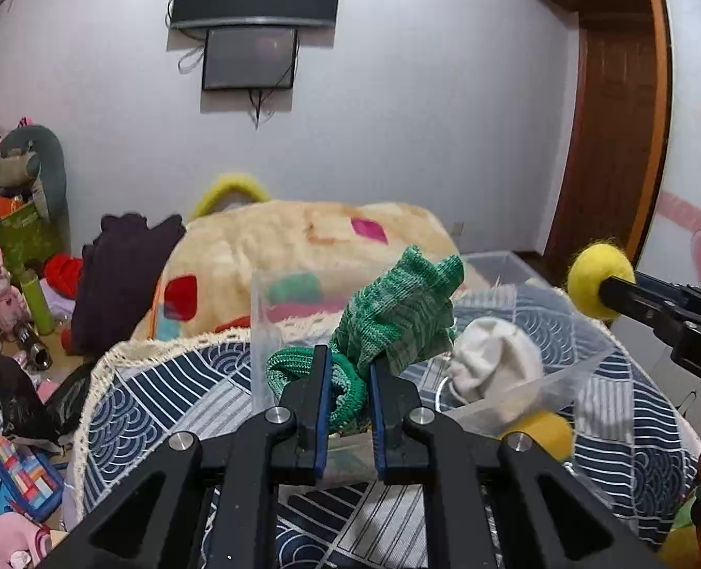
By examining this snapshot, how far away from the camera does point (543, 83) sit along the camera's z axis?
1.507 m

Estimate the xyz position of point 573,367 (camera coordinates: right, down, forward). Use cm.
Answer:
(14.9, 5.6, 16.9)

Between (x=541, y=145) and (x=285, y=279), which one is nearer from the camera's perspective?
(x=285, y=279)

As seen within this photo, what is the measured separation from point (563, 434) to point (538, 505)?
158 mm

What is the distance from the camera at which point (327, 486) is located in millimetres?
172

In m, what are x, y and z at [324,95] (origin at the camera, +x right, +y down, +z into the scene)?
(-0.119, -0.859, 1.268)

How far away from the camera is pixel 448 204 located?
69.82 inches

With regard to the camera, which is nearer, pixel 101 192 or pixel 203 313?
pixel 203 313

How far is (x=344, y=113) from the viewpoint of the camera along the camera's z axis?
133.8cm

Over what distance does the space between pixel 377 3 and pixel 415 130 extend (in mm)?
713

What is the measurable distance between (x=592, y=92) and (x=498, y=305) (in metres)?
2.241

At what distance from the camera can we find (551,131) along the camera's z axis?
1.714 metres

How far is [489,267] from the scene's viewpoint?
306 mm

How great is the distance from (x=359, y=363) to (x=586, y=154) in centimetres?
236.6

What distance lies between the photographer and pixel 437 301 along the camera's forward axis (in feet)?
0.394

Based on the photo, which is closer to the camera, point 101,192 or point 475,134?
point 101,192

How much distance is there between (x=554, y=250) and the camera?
203.7cm

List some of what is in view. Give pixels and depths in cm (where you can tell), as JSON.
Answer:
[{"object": "white sock", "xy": [496, 359], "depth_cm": 20.5}, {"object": "green knitted glove", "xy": [398, 308], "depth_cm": 11.1}, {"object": "blue wave-patterned bedspread", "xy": [155, 406], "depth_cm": 21.5}, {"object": "clear plastic bin", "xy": [579, 370]}, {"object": "cream blanket", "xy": [300, 246], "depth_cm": 65.4}]
